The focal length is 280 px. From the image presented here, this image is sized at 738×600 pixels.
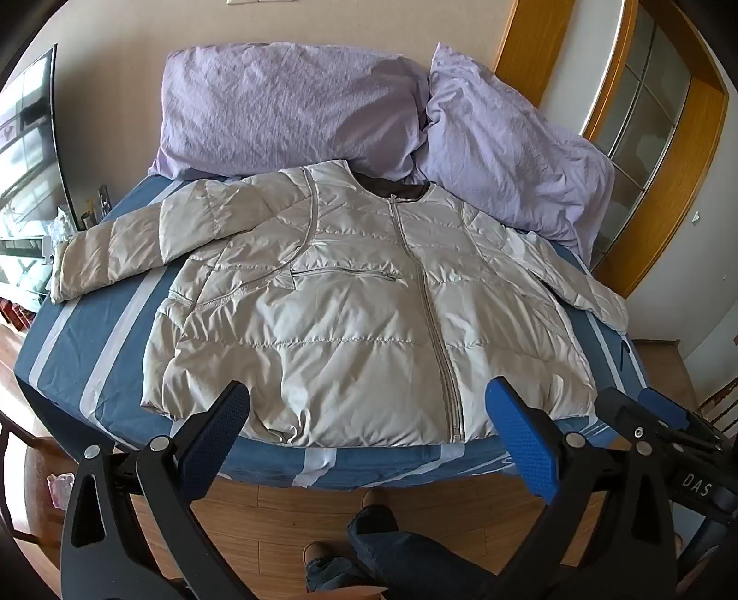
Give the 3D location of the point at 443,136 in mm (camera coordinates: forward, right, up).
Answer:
(516, 162, 352)

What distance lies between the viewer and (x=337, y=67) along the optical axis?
41.2 centimetres

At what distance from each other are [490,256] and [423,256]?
0.152m

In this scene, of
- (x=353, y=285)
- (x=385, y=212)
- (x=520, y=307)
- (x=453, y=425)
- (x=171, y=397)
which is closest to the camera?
(x=171, y=397)

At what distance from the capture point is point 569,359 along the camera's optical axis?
0.966 ft

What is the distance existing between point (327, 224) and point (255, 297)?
188 millimetres

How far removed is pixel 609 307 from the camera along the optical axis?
48.3cm

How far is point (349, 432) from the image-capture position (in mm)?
207

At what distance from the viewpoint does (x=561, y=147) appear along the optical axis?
50.9 centimetres

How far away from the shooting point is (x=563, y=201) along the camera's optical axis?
58.3cm

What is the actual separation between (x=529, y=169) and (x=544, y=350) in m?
0.459

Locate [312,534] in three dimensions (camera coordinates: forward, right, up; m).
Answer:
(0.721, -0.191, -0.794)

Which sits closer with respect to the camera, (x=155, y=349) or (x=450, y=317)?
(x=155, y=349)

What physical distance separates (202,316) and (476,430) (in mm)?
288

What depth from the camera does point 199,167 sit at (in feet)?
1.503

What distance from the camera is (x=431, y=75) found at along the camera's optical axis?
47.7 centimetres

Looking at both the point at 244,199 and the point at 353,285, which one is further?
the point at 244,199

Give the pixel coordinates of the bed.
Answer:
(83,333)
